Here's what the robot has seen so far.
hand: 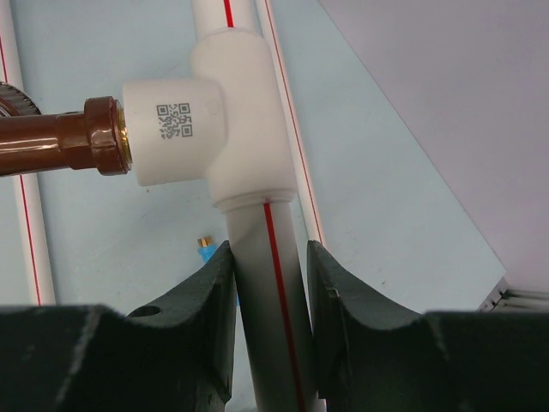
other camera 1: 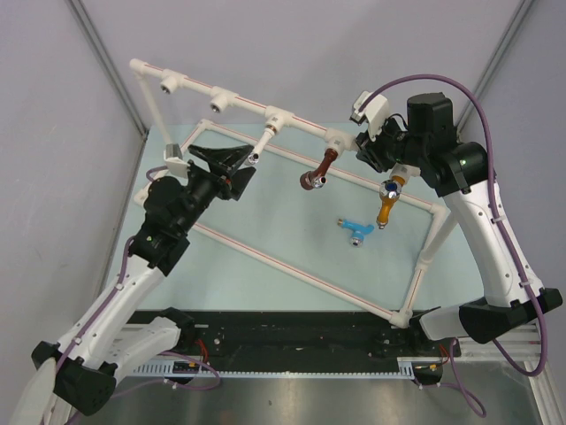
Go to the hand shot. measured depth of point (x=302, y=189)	54.9 centimeters
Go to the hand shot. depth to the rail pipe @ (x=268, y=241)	12.2 centimeters
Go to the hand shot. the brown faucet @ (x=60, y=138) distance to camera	11.4 centimeters
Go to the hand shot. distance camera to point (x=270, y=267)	12.0 centimeters
